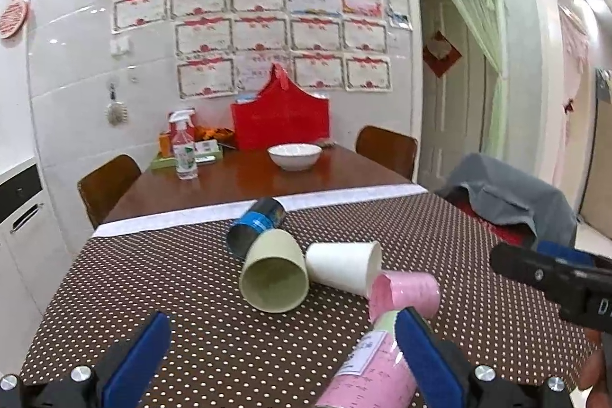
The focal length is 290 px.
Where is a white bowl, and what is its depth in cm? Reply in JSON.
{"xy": [292, 157], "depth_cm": 86.0}
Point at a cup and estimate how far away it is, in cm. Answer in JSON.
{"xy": [350, 268], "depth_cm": 34.3}
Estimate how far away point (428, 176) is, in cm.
243.9
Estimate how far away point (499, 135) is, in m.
1.670
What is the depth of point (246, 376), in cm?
27.2
